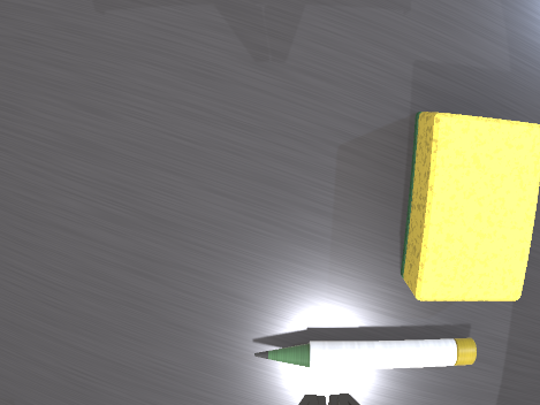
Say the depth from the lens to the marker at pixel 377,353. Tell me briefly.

Close to 251 mm.

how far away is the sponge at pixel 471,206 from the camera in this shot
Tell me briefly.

212 mm from the camera.

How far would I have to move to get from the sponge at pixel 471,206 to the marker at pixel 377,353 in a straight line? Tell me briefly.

About 98 mm, straight-line.

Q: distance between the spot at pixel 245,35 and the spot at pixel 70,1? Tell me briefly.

It comes to 100 mm.

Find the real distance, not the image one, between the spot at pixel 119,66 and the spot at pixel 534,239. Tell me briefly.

Around 253 mm, point to point.

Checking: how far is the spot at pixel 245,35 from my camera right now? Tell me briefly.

Its depth is about 235 mm.

